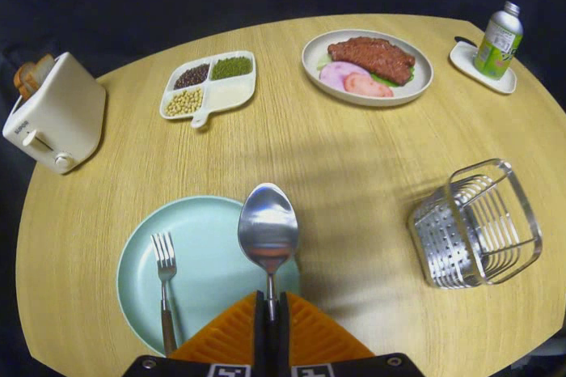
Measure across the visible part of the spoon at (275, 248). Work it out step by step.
Physical size ≈ 3.4 cm
Edge pixels: (250, 259), (298, 240)
Size in pixels = √((298 − 250)² + (259 − 240)²) = 52 px
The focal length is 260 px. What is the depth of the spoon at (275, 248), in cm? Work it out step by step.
Distance from the camera = focal length × physical size / size in pixels = 260 × 3.4 / 52 = 17.0 cm
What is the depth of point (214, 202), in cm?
28.6
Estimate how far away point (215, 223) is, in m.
0.292
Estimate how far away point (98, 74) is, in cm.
70.9
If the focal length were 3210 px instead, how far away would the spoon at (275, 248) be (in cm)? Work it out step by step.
Distance from the camera = focal length × physical size / size in pixels = 3210 × 3.4 / 52 = 209.9 cm
